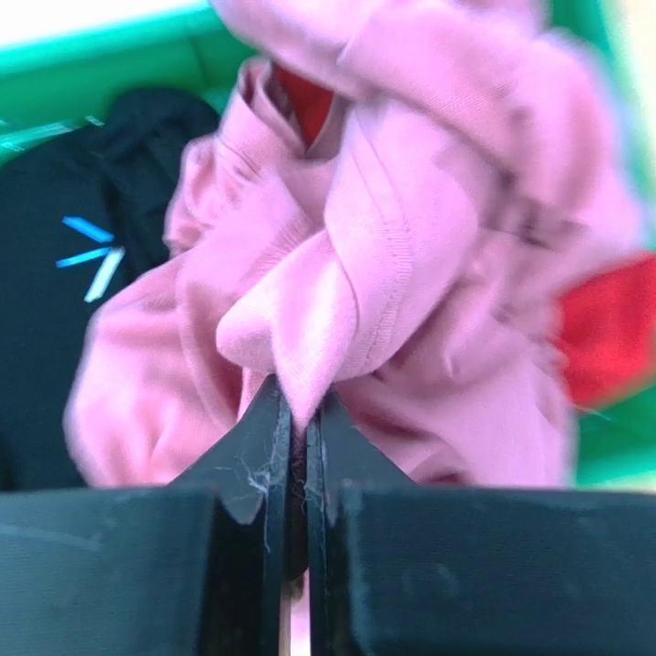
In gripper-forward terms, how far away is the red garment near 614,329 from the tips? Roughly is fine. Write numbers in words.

three inches

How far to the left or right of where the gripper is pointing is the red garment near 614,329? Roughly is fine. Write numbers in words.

right by five inches

